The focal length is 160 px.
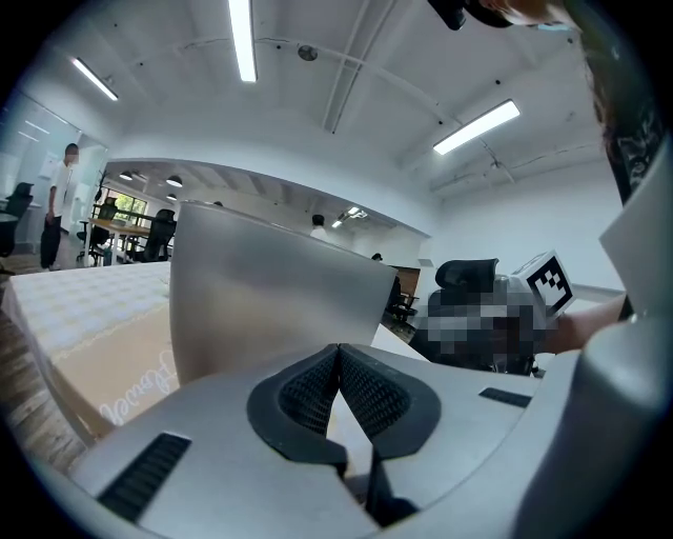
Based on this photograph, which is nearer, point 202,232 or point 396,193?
point 202,232

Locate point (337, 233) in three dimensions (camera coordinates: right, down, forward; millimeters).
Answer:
(25, -1357, 6204)

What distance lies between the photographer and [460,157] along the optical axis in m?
2.282

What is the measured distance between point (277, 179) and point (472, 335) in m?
3.419

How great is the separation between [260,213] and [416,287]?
239.09 inches

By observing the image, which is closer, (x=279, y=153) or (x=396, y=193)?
(x=279, y=153)

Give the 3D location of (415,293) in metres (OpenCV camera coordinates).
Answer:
(2.145, 0.695, 4.015)

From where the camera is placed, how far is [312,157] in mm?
2762

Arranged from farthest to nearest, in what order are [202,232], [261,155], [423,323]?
[261,155], [423,323], [202,232]

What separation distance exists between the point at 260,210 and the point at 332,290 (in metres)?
6.677

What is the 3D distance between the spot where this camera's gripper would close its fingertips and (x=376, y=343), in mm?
482

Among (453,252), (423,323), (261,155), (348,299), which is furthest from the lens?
(453,252)

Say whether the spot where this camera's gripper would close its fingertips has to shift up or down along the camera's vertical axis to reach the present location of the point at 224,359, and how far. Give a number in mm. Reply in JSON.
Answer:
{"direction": "down", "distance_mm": 48}

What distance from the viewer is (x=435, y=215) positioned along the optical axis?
3624 millimetres

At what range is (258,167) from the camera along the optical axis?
2533 mm

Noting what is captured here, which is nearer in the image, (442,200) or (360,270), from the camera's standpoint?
(360,270)

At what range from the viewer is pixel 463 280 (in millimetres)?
681

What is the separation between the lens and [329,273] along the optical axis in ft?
0.673

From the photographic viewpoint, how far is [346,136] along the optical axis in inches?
111.72

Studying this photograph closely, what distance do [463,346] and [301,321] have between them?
78.0 cm

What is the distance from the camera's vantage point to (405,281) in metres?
4.579

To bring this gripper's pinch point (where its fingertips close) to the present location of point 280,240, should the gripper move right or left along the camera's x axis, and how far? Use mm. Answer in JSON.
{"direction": "left", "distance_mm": 65}

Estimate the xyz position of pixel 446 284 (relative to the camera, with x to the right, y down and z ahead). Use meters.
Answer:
(0.637, 0.100, 0.815)

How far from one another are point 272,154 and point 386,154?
8.093ft

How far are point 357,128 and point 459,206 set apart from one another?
291.7 centimetres

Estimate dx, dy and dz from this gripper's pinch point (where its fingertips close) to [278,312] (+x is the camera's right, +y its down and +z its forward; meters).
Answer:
(-0.074, -0.003, 0.061)

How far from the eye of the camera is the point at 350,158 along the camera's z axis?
9.665ft
